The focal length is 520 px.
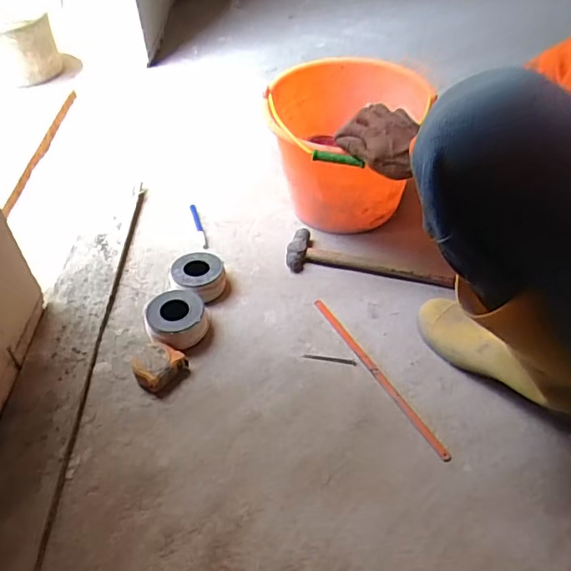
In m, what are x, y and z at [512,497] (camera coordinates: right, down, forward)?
(0.264, 0.246, 0.611)

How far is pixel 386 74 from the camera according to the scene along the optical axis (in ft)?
2.977

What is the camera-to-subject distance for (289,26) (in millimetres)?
1572

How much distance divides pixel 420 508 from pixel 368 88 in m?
0.686

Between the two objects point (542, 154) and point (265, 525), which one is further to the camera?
point (265, 525)

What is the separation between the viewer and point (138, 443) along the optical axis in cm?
67.4

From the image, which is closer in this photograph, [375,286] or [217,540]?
[217,540]

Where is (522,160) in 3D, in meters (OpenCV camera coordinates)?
(0.176, -0.093, 0.389)

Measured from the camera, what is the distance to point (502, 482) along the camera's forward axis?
62.1 centimetres

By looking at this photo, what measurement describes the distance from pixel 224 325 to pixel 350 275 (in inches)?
8.90

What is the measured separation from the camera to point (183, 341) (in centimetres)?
75.1

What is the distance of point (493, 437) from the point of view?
657mm

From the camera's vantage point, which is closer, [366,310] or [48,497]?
[48,497]

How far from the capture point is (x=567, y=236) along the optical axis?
43.0 centimetres

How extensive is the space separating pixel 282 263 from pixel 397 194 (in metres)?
0.227

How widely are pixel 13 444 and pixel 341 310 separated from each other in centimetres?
48.5

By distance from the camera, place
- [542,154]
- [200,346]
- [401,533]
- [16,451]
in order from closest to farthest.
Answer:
[542,154] < [401,533] < [16,451] < [200,346]

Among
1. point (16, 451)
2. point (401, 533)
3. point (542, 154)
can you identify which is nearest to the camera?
point (542, 154)

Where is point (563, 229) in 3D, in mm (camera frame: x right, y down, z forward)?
(227, -45, 427)

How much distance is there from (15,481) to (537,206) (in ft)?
2.094

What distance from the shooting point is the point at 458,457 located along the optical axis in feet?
2.114

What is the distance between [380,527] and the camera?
595 millimetres

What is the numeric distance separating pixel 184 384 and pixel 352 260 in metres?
0.343
